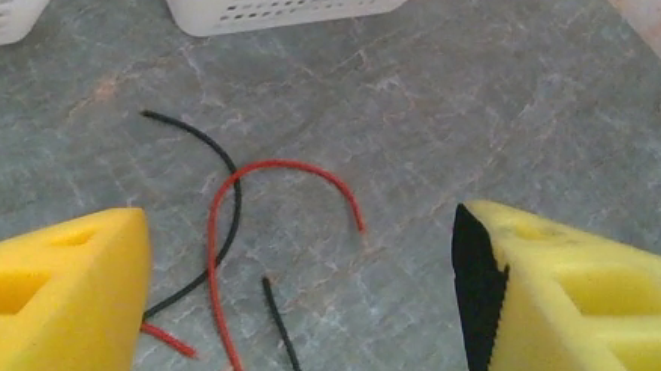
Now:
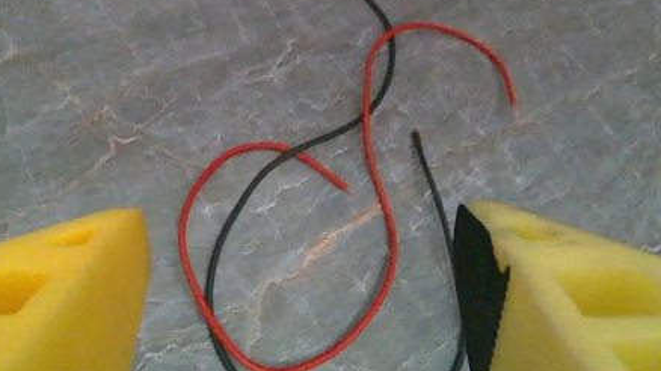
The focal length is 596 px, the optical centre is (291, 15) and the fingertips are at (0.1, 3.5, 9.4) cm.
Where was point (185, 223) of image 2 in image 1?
out of view
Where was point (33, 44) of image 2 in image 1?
out of view
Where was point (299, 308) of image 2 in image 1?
out of view
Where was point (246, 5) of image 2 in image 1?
[83, 166]
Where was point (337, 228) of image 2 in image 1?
out of view
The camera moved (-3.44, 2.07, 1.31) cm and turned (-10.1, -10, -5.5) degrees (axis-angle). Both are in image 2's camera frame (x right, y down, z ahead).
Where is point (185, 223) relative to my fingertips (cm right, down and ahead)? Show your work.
In image 1: out of view, so can't triangulate
Depth ≈ 26.1 cm
Right of the camera = (x - centre x) * depth / focal length = (185 - 291) * 26.1 / 596 = -4.6 cm
Down from the camera = (y - centre y) * depth / focal length = (223 - 15) * 26.1 / 596 = 9.1 cm
Offset = (right, down, depth) - fingertips = (-4.6, 9.1, 26.1) - (0.1, 3.5, 9.4) = (-4.7, 5.6, 16.7) cm
Between the fingers? no
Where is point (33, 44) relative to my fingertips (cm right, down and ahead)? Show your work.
In image 1: out of view, so can't triangulate
Depth ≈ 28.7 cm
Right of the camera = (x - centre x) * depth / focal length = (33 - 291) * 28.7 / 596 = -12.4 cm
Down from the camera = (y - centre y) * depth / focal length = (44 - 15) * 28.7 / 596 = 1.4 cm
Offset = (right, down, depth) - fingertips = (-12.4, 1.4, 28.7) - (0.1, 3.5, 9.4) = (-12.5, -2.1, 19.3) cm
Between the fingers? no
